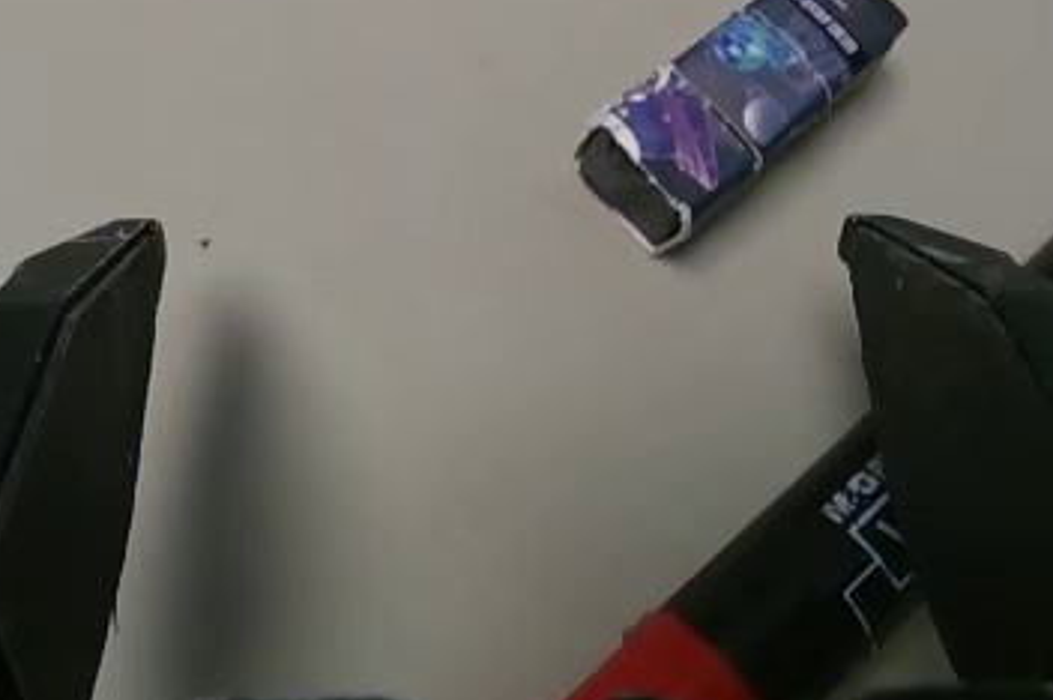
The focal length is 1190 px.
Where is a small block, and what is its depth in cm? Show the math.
Location: (737, 103)
Edges: (692, 44), (784, 142)
Apparent span = √((784 - 692)² + (142 - 44)²) = 134 px
Real span ≈ 1.6 cm
Depth = focal length × real span / apparent span = 1190 × 1.6 / 134 = 14.2 cm
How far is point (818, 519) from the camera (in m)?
0.126
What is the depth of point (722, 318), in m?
0.146
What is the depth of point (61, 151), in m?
0.146
